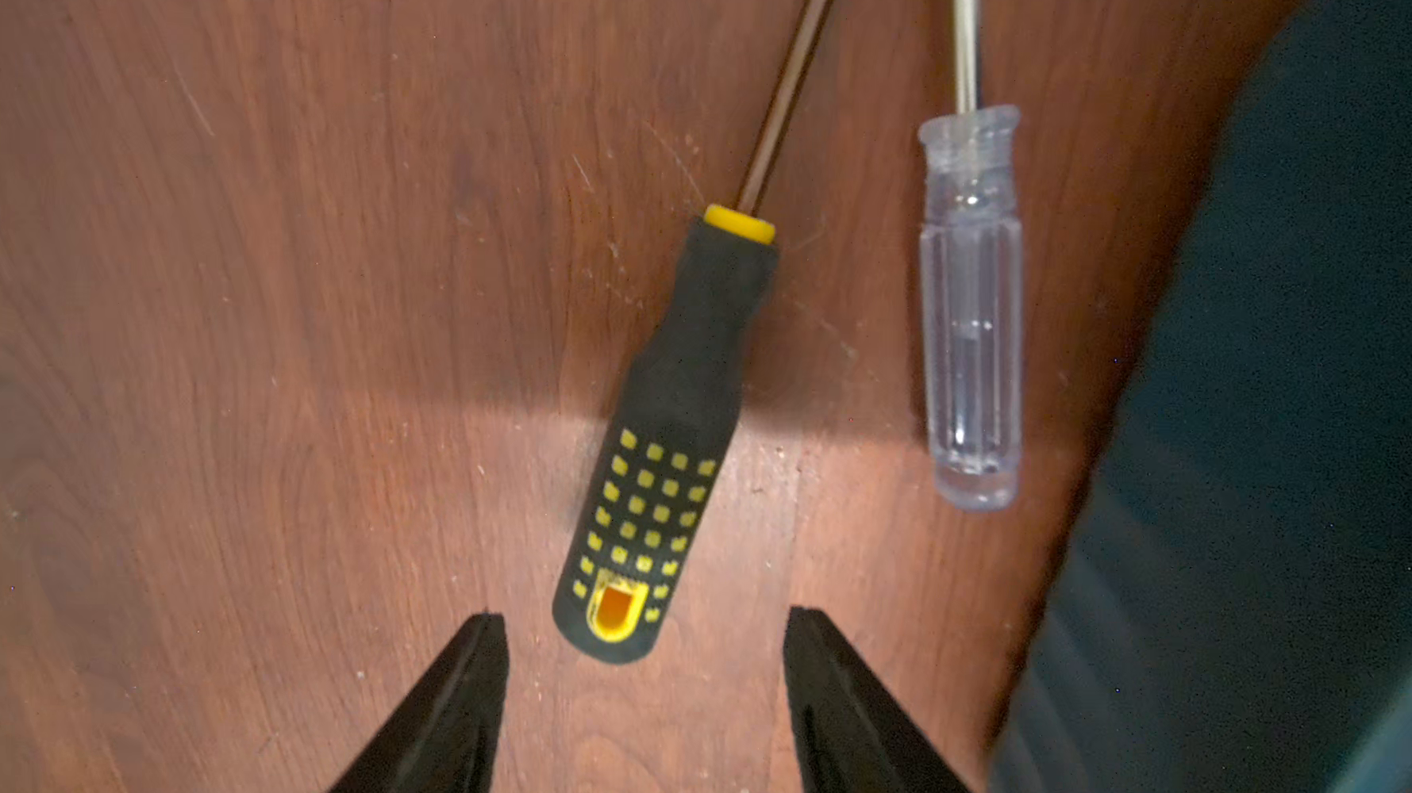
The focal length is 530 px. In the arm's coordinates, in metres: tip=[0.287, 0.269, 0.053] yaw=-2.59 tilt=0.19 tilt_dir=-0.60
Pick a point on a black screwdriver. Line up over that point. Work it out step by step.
Black screwdriver: at (673, 434)
Where the gripper would land: (665, 581)
Offset right in the picture: about 0.001 m
Offset up in the picture: about 0.031 m
Picture right, in the arm's axes = (cos(yaw), sin(yaw)) = (cos(-2.59), sin(-2.59)) = (-0.852, -0.524)
Picture up, in the arm's axes = (-sin(yaw), cos(yaw)) = (0.524, -0.852)
Move = offset right * picture right + offset up * picture up = 0.001 * (-0.852, -0.524) + 0.031 * (0.524, -0.852) = (0.015, -0.027) m
New position = tip + move = (0.287, 0.269) + (0.015, -0.027) = (0.302, 0.242) m
Distance to move = sqrt(0.015^2 + (-0.027)^2) = 0.031 m
Lined up before the move (within 0.02 m)? 0.031 >= 0.02, so no
